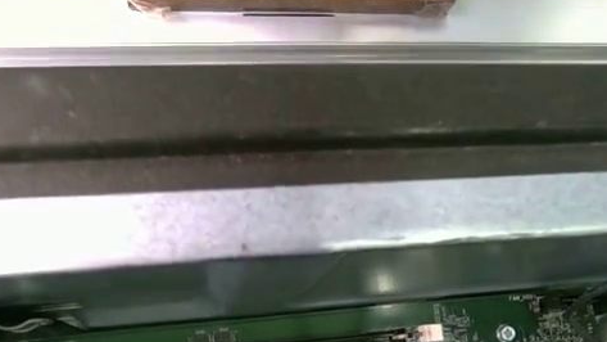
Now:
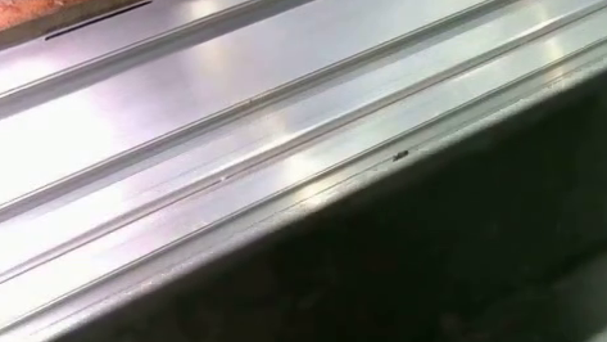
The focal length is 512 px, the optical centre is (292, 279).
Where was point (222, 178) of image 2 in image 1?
hidden
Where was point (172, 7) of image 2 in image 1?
[348, 25]
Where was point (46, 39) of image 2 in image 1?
[244, 15]
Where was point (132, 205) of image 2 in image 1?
hidden
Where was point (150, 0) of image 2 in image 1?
[334, 14]
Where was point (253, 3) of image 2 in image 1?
[413, 45]
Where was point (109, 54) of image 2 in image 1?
[286, 43]
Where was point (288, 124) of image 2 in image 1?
hidden
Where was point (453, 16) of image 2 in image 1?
hidden
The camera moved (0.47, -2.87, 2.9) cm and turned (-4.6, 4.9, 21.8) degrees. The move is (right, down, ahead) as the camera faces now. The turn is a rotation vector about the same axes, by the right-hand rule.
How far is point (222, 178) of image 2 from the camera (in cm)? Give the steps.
In image 1: hidden, so can't triangulate
Estimated depth: about 19.8 cm
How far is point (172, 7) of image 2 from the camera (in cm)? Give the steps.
In image 1: (348, 25)
Lens distortion: small
With the camera's turn undone = (348, 25) rotated by (4.6, -4.9, -21.8) degrees = (196, -23)
Parallax in y = -23 - 7 = -30 px
Pixels from centre = -23 - 279 = -302 px
Depth = (focal length * move down - pixels from centre * move ahead) / parallax = (512 * (-2.87) - (-302) * 2.9) / (-30) = (-1469.44 - (-875.8)) / (-30) = -593.64 / (-30) = 19.8 cm
